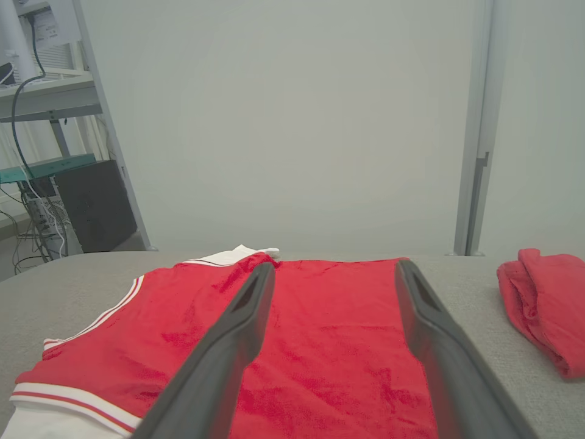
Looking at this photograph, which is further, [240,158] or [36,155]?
[36,155]

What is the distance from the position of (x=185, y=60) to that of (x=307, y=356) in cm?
79.1

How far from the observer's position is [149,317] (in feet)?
1.275

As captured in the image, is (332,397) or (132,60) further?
(132,60)

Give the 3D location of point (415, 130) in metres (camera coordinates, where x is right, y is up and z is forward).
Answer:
(0.290, 0.209, 0.696)

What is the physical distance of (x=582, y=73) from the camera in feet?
1.820

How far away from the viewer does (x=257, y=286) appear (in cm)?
9.6

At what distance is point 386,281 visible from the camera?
16.11 inches

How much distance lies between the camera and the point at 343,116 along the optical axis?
73.8cm

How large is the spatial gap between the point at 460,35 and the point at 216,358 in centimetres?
77.6

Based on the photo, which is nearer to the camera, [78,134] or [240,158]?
[240,158]

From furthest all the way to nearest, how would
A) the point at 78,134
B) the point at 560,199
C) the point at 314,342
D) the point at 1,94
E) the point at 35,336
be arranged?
the point at 78,134, the point at 1,94, the point at 560,199, the point at 35,336, the point at 314,342

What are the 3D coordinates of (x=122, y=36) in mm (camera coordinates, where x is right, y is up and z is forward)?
(-423, 458, 841)

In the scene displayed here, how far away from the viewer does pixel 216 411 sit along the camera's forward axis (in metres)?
0.062

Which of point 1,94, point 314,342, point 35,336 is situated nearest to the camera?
point 314,342

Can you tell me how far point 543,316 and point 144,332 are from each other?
1.388ft

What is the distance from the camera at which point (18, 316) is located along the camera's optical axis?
0.445 metres

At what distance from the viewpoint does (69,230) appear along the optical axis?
1.559 metres

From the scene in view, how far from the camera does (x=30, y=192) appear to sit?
1481 millimetres

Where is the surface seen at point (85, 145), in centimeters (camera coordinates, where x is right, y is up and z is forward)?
(-187.3, 66.7, 303.5)

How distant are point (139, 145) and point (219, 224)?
31.3 cm

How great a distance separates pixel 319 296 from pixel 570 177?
673mm

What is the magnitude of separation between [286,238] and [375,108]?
16.67 inches
